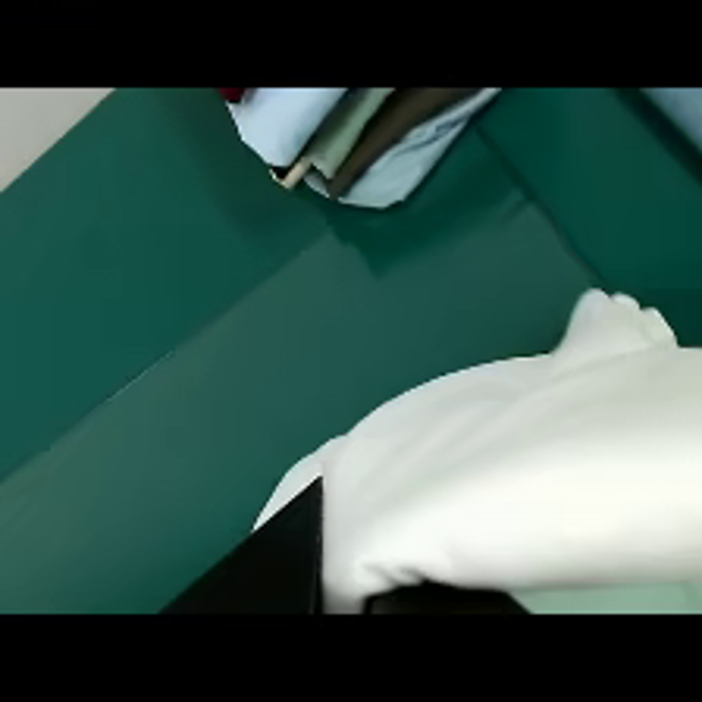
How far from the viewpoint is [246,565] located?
118 millimetres

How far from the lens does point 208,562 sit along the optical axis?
45.1 centimetres

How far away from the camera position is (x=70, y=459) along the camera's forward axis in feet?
1.710
